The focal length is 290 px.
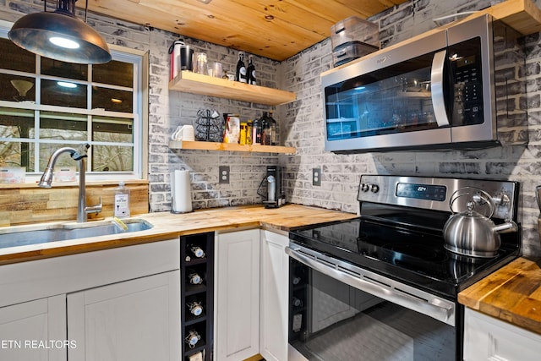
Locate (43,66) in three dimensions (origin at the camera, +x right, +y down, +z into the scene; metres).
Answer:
(-1.38, -0.69, 1.77)

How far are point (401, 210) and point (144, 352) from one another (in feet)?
5.03

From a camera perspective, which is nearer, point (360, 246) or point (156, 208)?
point (360, 246)

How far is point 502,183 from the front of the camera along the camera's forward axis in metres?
1.27

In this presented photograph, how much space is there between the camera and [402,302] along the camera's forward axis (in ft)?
3.29

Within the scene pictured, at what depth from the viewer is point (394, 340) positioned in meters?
1.05

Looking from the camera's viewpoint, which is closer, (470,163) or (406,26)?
(470,163)

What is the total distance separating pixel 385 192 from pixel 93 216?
179 cm

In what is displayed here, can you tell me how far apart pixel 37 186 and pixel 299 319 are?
1.62 m

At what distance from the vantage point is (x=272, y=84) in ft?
8.64

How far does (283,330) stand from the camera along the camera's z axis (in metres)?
1.61

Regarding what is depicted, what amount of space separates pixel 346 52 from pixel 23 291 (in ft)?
6.17

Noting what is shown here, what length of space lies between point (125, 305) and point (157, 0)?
1.65 meters

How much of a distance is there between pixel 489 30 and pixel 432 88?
25 cm

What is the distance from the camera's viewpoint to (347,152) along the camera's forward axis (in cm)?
182

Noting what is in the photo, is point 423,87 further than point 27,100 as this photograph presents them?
No

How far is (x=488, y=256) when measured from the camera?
110 centimetres

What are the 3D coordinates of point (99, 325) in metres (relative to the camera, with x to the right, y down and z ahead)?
(-0.77, 0.65, 1.30)

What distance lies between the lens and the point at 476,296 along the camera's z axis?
2.74 feet

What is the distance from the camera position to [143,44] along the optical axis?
6.53ft

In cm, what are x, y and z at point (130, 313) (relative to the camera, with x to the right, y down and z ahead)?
(-66, 63, 138)
